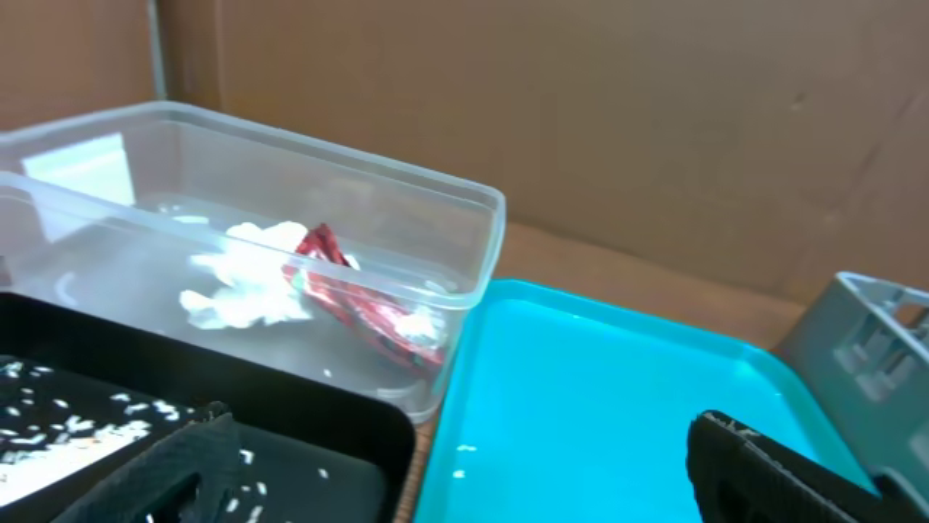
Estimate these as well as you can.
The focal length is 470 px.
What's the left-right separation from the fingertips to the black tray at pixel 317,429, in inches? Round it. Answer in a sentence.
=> The left/right displacement of the black tray at pixel 317,429 relative to the tool tip is 3 inches left.
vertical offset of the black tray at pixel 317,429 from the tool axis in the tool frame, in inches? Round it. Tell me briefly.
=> It's 5 inches down.
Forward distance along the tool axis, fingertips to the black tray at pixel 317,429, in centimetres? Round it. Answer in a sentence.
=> The forward distance from the fingertips along the approach axis to the black tray at pixel 317,429 is 13 centimetres.
